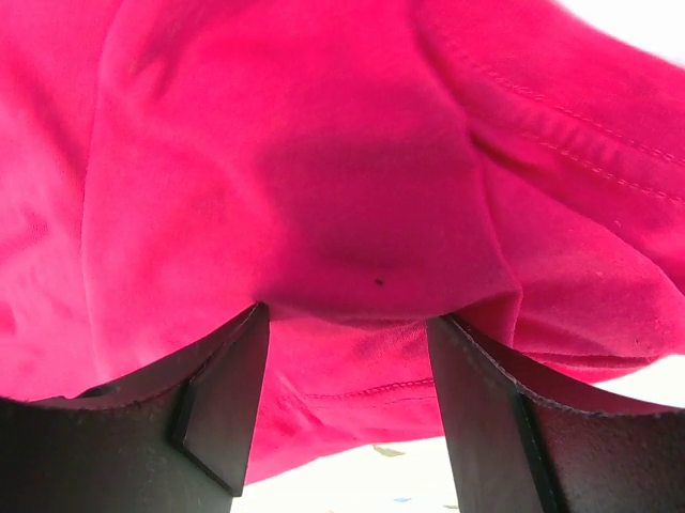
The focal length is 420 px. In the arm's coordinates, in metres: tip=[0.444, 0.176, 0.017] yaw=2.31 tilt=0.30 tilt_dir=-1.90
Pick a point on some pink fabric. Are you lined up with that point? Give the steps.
Pink fabric: pixel (371, 168)
Going straight down, the gripper lands at: (347, 313)
Error right in the image ≈ 0.007 m
Error up in the image ≈ 0.052 m
Image right, in the arm's axes = (cos(yaw), sin(yaw)) = (cos(2.31), sin(2.31)) = (-0.674, 0.739)
Image up, in the arm's axes = (-sin(yaw), cos(yaw)) = (-0.739, -0.674)
Move = error right * image right + error up * image up = 0.007 * (-0.674, 0.739) + 0.052 * (-0.739, -0.674) = (-0.043, -0.030) m
Target = tip + move = (0.444, 0.176) + (-0.043, -0.030) = (0.401, 0.146) m
Distance to move = sqrt((-0.043)^2 + (-0.030)^2) = 0.052 m
Lined up (within 0.02 m)? 0.052 >= 0.02, so no
